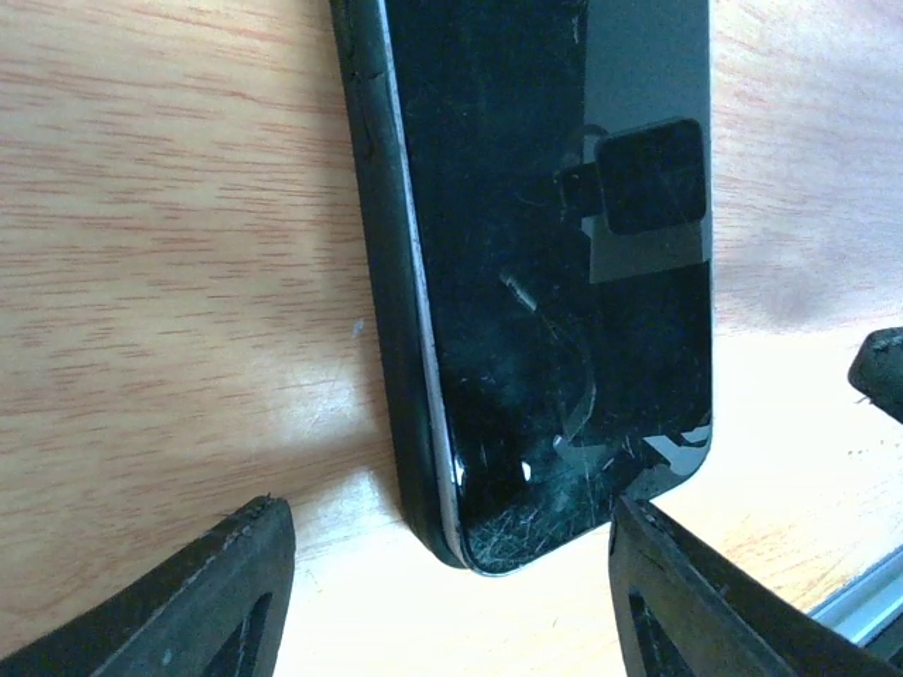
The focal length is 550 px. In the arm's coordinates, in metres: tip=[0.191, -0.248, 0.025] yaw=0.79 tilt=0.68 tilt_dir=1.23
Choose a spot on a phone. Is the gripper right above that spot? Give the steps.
Phone: pixel (565, 254)
Spot straight below the gripper: (438, 520)
Error right in the picture ~ 0.028 m
Error up in the picture ~ 0.047 m
Picture right, in the arm's axes = (cos(yaw), sin(yaw)) = (cos(0.79), sin(0.79)) = (0.704, 0.710)
Picture up, in the arm's axes = (-sin(yaw), cos(yaw)) = (-0.710, 0.704)
Move = error right * picture right + error up * picture up = 0.028 * (0.704, 0.710) + 0.047 * (-0.710, 0.704) = (-0.014, 0.053) m
Target = tip + move = (0.191, -0.248) + (-0.014, 0.053) = (0.177, -0.195) m
Length of the move = sqrt((-0.014)**2 + 0.053**2) = 0.055 m
Lined up (within 0.02 m)? 0.055 >= 0.02, so no
